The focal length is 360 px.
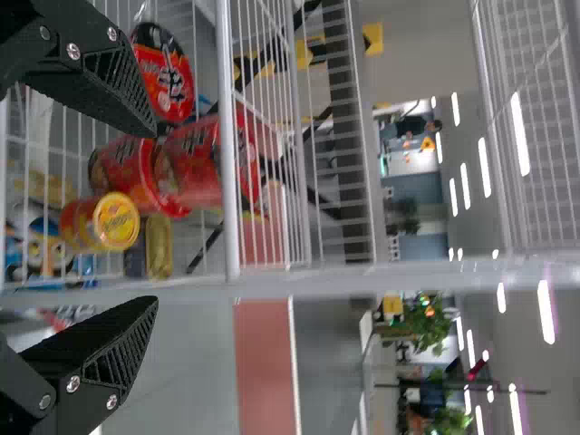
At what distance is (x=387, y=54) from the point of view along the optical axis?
1.698 meters

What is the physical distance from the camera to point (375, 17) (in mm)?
1501

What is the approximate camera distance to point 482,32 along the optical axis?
505 mm

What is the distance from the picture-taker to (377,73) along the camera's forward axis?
1.872 metres

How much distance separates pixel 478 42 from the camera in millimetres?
506

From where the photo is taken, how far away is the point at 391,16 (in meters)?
1.479

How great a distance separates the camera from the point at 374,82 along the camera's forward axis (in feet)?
6.468

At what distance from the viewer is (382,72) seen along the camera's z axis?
1864 mm

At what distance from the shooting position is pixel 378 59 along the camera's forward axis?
1.737 metres
